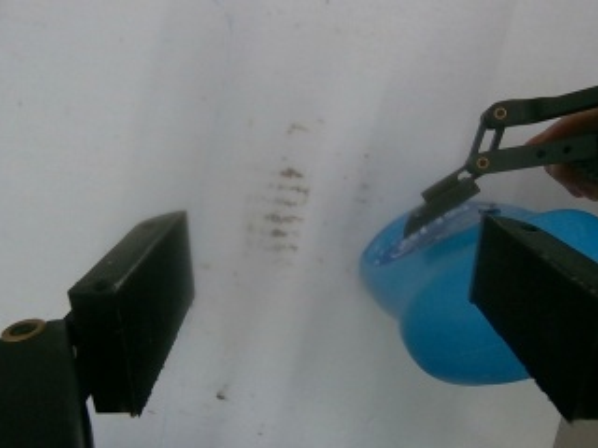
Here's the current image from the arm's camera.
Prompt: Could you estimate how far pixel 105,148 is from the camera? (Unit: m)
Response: Depth: 0.300 meters.

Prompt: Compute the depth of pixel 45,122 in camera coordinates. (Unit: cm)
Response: I'd say 30.0 centimeters.

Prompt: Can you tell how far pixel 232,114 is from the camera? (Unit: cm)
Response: 29.6 centimeters.

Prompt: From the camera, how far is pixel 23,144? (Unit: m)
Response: I'd say 0.301 meters.

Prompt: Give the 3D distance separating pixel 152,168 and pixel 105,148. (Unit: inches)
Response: About 1.5 inches, straight-line.

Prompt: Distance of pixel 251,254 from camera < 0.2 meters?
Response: No.

